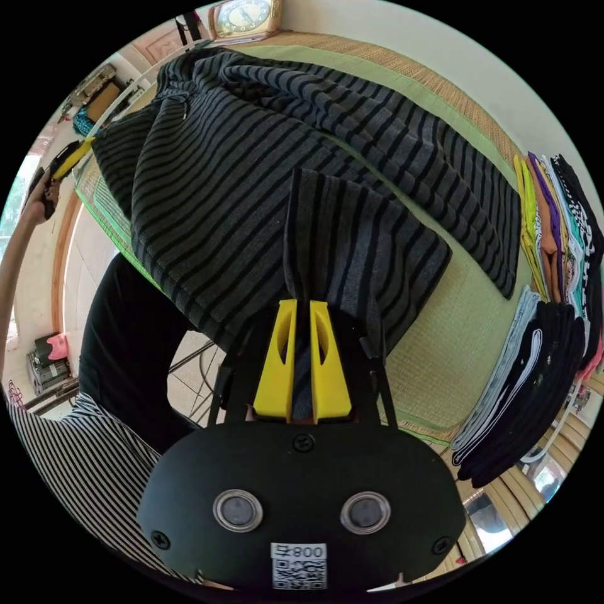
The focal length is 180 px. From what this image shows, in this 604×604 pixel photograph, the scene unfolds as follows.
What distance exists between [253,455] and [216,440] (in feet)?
0.043

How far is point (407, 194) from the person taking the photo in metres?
0.190

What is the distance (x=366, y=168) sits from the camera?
7.04 inches

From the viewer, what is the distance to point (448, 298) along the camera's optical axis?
20.3cm

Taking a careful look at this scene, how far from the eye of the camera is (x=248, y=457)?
0.039 meters

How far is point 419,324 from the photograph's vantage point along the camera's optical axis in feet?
0.668

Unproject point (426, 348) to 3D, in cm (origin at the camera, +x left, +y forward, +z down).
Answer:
(-16.6, 20.4, 5.6)

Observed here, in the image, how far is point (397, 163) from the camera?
0.557 ft

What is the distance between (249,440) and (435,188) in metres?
0.318

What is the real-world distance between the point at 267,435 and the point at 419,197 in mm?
288

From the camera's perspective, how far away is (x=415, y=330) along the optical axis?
20.4 cm

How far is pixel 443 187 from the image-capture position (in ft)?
0.565

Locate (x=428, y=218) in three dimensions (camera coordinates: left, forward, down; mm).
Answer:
(-173, 194, -125)

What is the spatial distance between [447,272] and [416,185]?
12.8cm

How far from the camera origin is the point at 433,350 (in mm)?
204

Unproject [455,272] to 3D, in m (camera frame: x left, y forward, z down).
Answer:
(-0.219, 0.200, -0.051)

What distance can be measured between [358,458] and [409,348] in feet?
0.674
